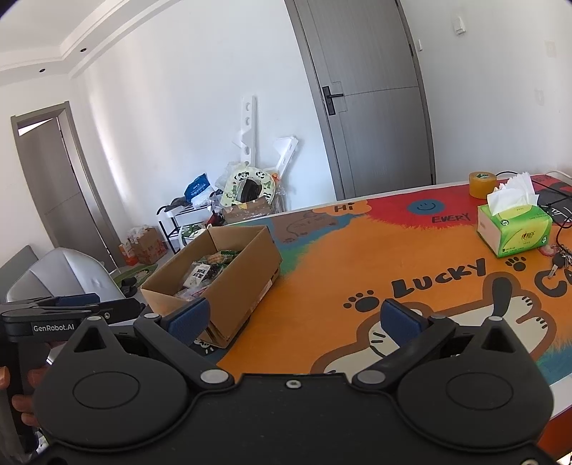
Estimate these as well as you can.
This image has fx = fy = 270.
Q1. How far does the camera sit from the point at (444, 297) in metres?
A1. Approximately 0.33m

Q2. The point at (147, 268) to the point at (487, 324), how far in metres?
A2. Approximately 2.79m

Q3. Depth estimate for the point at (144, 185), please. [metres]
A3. Approximately 2.35m

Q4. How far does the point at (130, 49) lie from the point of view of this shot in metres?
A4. Approximately 1.67m

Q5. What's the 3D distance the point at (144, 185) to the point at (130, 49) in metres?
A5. Approximately 1.40m

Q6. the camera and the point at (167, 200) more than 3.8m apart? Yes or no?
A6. No

